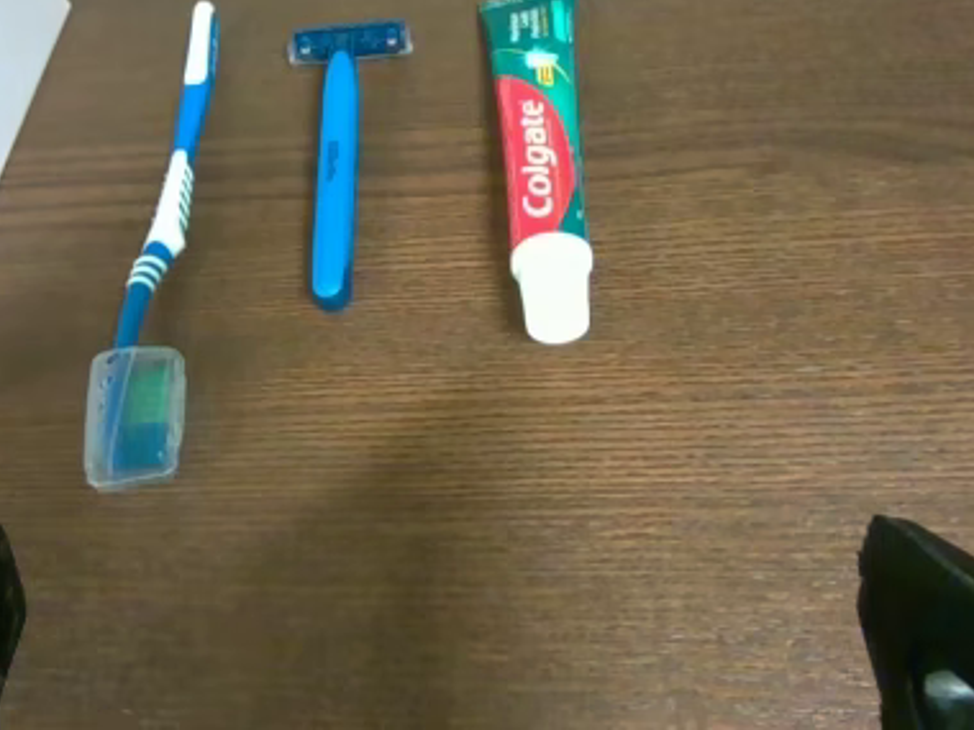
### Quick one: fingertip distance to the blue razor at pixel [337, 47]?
The fingertips are 23.6 centimeters from the blue razor at pixel [337, 47].

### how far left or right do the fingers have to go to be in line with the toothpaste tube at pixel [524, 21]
About 3.5 centimeters right, I think.

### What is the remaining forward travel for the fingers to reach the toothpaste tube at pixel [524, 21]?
Around 22.0 centimeters to go.

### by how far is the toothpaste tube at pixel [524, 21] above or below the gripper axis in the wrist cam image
Offset is 2.9 centimeters up.

